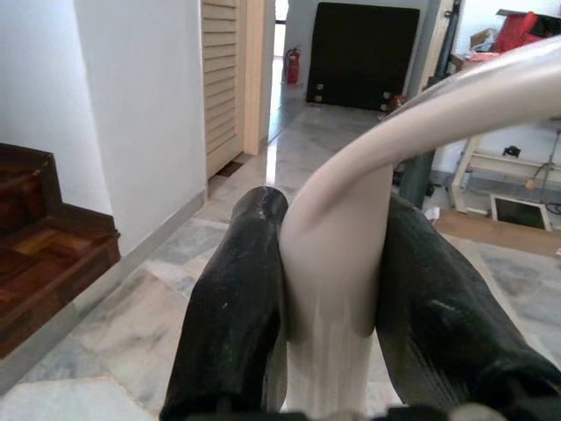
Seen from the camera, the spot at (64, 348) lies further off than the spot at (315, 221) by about 0.860 m.
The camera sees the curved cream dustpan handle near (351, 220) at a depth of 0.061 m.
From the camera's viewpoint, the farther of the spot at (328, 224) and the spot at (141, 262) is the spot at (141, 262).
